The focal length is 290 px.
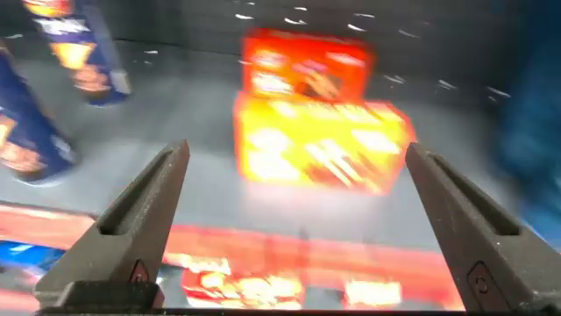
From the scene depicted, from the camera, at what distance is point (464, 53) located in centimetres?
44.8

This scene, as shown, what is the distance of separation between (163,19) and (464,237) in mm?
497

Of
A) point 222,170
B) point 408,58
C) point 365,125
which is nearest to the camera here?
point 365,125

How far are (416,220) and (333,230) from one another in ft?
0.34

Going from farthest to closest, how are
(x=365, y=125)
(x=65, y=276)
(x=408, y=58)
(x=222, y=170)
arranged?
(x=408, y=58) > (x=222, y=170) > (x=365, y=125) > (x=65, y=276)

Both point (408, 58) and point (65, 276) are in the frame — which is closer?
point (65, 276)

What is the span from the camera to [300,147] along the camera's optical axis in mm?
319

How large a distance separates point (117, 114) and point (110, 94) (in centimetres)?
3.5

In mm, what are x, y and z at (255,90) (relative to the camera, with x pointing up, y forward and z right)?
(109, 479, -39)

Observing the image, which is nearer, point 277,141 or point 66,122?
point 277,141

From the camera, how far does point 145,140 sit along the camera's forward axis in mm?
401

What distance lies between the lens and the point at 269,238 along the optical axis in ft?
1.02

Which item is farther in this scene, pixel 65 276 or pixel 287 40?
pixel 287 40

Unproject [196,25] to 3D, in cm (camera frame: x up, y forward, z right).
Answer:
(20.7, 45.5, -13.0)

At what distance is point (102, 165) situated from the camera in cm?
36.7

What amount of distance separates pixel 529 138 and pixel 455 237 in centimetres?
38.7

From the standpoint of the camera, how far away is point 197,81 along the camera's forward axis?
0.50 m

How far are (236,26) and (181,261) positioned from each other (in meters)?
0.35

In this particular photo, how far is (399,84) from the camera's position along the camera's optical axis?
0.50 meters

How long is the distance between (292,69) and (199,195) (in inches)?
9.24

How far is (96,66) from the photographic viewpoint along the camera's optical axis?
40.7 cm

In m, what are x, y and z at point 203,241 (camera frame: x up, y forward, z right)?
(-0.093, 0.315, -0.082)

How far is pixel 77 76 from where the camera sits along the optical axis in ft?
1.35
